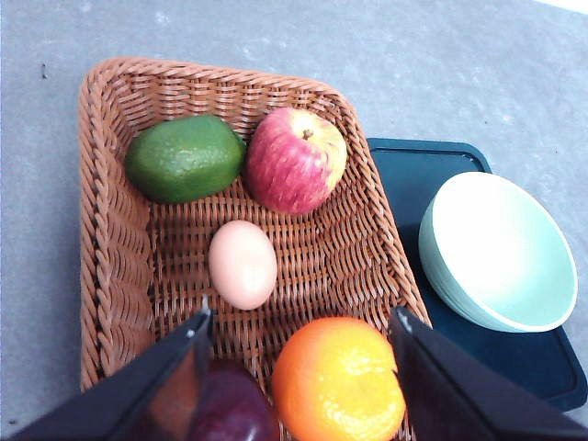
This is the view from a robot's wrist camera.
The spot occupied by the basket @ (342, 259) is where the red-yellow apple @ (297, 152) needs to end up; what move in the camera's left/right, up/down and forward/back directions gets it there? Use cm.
right 3.3 cm, down 7.5 cm and forward 4.1 cm
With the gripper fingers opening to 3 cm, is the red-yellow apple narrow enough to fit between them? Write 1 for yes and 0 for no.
0
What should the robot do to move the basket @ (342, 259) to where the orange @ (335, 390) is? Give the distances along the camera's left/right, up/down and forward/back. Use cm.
left 1.2 cm, down 6.0 cm and back 9.4 cm
